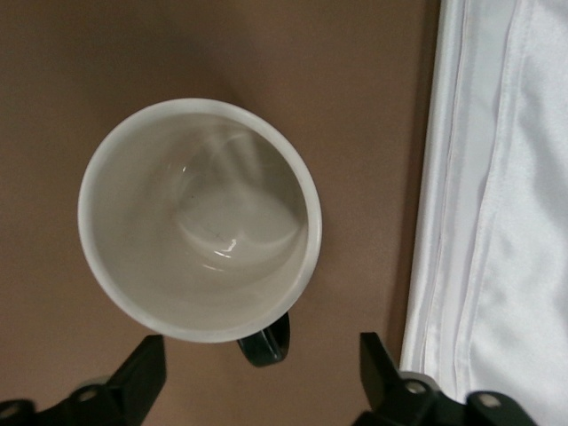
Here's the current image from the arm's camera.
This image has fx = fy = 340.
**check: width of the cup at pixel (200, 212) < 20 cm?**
Yes

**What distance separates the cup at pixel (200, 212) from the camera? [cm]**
It's 20.7 cm away.

